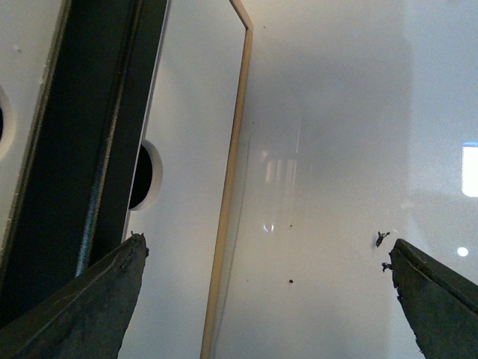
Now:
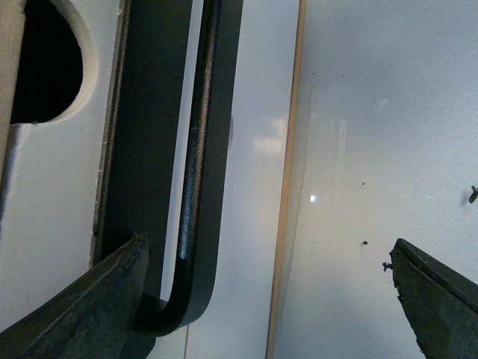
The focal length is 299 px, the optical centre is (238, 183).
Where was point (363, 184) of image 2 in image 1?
[291, 226]
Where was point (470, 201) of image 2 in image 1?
[377, 245]
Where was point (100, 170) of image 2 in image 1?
[9, 219]
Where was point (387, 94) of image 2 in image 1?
[314, 146]
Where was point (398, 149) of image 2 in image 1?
[321, 196]
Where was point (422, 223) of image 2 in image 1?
[340, 264]
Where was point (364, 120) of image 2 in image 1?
[294, 168]
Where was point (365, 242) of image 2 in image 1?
[291, 281]
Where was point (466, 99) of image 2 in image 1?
[375, 156]
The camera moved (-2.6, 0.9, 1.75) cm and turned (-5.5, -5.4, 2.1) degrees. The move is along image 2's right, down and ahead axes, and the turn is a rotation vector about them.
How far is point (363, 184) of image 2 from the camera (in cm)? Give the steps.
Same point in image 1: (291, 226)
Lens distortion: small
Without the rotation = (291, 226) rotated by (5.5, 5.4, -2.1) degrees = (321, 195)
Disparity in x = 321 - 363 = -42 px
Pixels from centre = 321 - 238 = 83 px
Depth = (focal length * move right - pixels from centre * move ahead) / disparity = (299 * (-2.6) - 83 * 1.75) / (-42) = (-777.4 - 145.25) / (-42) = -922.65 / (-42) = 22.0 cm
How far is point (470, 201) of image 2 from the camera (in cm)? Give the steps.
Same point in image 1: (377, 245)
Lens distortion: small
Without the rotation = (377, 245) rotated by (5.5, 5.4, -2.1) degrees = (412, 212)
Disparity in x = 412 - 470 = -58 px
Pixels from centre = 412 - 238 = 174 px
Depth = (focal length * move right - pixels from centre * move ahead) / disparity = (299 * (-2.6) - 174 * 1.75) / (-58) = (-777.4 - 304.5) / (-58) = -1081.9 / (-58) = 18.7 cm
